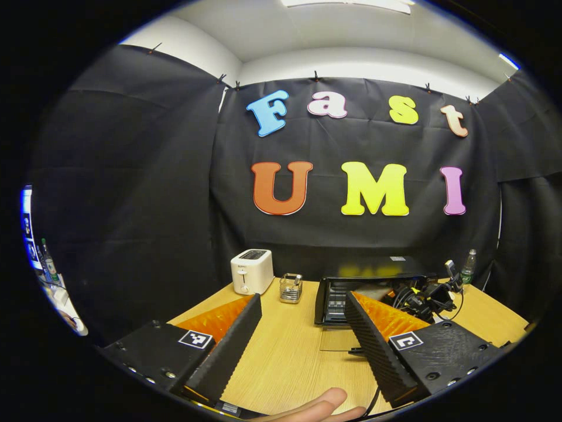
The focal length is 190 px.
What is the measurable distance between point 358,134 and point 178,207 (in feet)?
3.192

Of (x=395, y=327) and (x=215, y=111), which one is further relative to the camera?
(x=215, y=111)

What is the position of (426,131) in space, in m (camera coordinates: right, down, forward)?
(0.767, -0.508, 0.700)

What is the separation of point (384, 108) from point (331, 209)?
742mm

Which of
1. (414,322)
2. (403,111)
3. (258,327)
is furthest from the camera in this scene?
(403,111)

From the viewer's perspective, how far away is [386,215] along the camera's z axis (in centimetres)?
75.8

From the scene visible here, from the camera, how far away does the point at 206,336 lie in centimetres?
6.9

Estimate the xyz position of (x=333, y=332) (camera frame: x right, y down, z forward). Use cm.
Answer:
(12.7, 37.3, 39.0)

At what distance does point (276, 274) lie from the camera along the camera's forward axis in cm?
87.5

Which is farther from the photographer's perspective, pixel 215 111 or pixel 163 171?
pixel 215 111

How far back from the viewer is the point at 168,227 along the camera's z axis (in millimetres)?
736

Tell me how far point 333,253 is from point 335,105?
2.964ft

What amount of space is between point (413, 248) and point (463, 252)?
356 mm

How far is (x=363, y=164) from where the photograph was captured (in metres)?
0.815

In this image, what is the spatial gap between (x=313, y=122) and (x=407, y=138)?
520 millimetres

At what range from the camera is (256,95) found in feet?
3.199

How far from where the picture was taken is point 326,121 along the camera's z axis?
87.0 cm

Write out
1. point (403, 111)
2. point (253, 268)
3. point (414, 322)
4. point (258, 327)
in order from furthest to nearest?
point (403, 111), point (253, 268), point (258, 327), point (414, 322)

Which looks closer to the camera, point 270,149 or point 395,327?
point 395,327

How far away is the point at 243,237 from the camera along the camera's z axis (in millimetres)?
931

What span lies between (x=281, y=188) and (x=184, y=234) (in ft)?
1.758

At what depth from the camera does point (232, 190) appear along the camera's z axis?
0.938 meters

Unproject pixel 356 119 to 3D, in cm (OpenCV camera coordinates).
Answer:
(38.2, -56.4, 83.0)
